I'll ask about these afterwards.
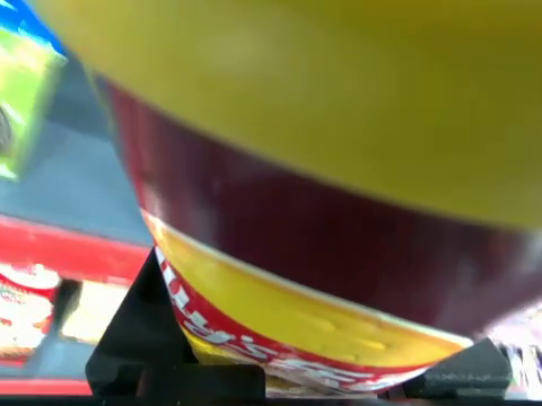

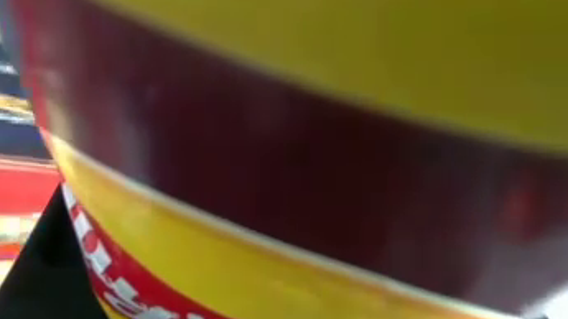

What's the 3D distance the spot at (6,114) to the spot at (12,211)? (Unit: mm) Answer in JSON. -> {"estimate_mm": 91}
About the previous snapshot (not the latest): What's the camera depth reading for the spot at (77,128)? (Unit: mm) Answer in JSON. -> {"estimate_mm": 348}
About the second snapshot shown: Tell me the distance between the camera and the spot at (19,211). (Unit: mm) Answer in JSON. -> {"estimate_mm": 365}
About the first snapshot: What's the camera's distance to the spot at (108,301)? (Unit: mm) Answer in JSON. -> {"estimate_mm": 562}
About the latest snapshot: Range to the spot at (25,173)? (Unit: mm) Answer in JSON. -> {"estimate_mm": 350}
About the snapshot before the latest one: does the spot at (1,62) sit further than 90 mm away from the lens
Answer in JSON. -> {"estimate": true}
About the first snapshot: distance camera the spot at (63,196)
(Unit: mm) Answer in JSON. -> {"estimate_mm": 296}
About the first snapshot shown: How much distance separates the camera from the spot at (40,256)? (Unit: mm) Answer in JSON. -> {"estimate_mm": 278}
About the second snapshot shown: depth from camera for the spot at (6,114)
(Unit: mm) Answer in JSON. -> {"estimate_mm": 303}
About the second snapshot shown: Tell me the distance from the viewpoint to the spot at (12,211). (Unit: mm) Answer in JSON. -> {"estimate_mm": 361}
